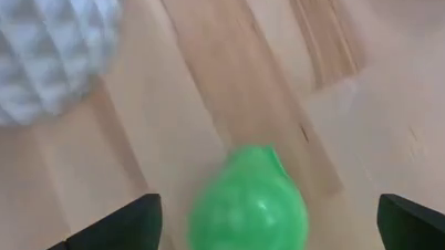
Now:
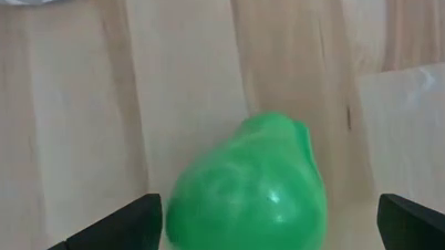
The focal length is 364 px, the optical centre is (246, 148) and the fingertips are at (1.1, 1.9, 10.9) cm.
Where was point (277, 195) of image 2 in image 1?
[264, 203]
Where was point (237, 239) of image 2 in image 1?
[246, 242]
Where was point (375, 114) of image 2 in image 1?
[322, 123]
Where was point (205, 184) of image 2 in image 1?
[209, 211]
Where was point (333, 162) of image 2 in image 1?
[302, 169]
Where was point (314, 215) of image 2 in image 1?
[295, 209]
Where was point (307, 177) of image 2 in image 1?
[282, 185]
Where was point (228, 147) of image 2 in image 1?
[220, 180]
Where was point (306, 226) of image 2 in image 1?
[291, 221]
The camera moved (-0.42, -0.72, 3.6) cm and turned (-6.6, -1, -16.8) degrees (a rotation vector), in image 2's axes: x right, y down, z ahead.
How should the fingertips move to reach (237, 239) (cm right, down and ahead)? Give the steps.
Match in image 1: (246, 242)
Lens distortion: small
With the camera's turn undone = (246, 242) rotated by (6.6, 1, 16.8) degrees = (232, 196)
Shift in y = 196 - 239 = -43 px
Pixels from centre = 196 - 148 = 48 px
Depth = (focal length * move down - pixels from centre * move ahead) / shift = (364 * (-0.72) - 48 * 3.6) / (-43) = (-262.08 - 172.8) / (-43) = -434.88 / (-43) = 10.1 cm
Right of the camera = (x - centre x) * depth / focal length = (237 - 246) * 10.1 / 364 = -0.2 cm
Down from the camera = (y - centre y) * depth / focal length = (239 - 148) * 10.1 / 364 = 2.5 cm
From the fingertips = (right, down, depth) - fingertips = (-0.2, 2.5, 10.1) - (1.1, 1.9, 10.9) = (-1.3, 0.6, -0.8) cm
Would the fingertips close on that exact spot? yes
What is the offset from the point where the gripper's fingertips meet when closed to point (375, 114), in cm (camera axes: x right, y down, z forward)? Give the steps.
Match in image 1: (322, 123)
Lens distortion: small
With the camera's turn undone = (322, 123) rotated by (6.6, 1, 16.8) degrees = (340, 105)
Shift in x = 340 - 375 = -35 px
Pixels from centre = 340 - 246 = 94 px
Depth = (focal length * move right - pixels from centre * move ahead) / shift = (364 * (-0.42) - 94 * 3.6) / (-35) = (-152.88 - 338.4) / (-35) = -491.28 / (-35) = 14.0 cm
Right of the camera = (x - centre x) * depth / focal length = (375 - 246) * 14.0 / 364 = 5.0 cm
Down from the camera = (y - centre y) * depth / focal length = (114 - 148) * 14.0 / 364 = -1.3 cm
From the fingertips = (right, down, depth) - fingertips = (5.0, -1.3, 14.0) - (1.1, 1.9, 10.9) = (3.9, -3.2, 3.1) cm
Would the fingertips close on that exact spot? no
